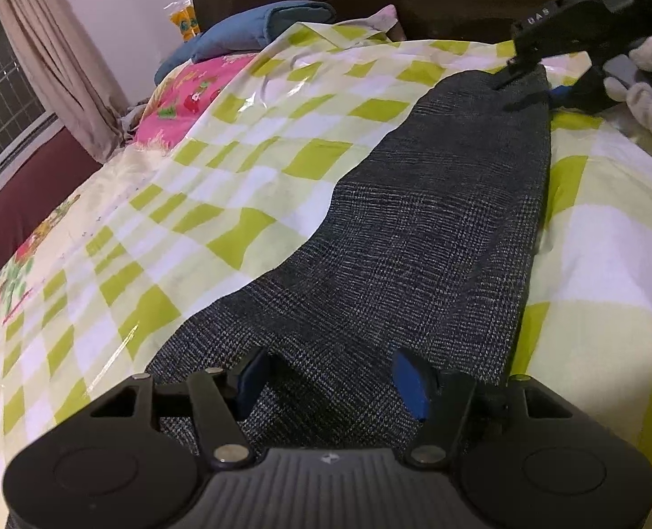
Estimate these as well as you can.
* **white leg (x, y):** No white leg in this image.
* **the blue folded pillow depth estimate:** 0.569 metres.
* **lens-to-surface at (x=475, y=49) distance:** 0.396 metres.
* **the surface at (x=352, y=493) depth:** 0.048 metres.
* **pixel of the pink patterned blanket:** (x=196, y=90)
